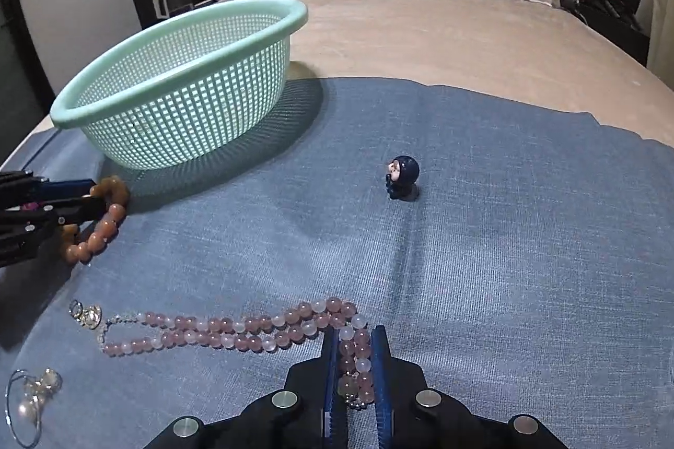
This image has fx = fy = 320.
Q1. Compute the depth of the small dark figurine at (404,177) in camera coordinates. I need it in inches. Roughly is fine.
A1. 6 inches

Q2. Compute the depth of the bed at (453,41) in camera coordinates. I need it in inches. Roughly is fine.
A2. 12 inches

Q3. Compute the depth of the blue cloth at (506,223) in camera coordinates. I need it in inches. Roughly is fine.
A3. 5 inches

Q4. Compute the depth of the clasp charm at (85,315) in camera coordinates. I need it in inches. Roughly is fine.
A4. 5 inches

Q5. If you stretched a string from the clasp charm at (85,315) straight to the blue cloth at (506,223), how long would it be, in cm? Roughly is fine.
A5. 22 centimetres

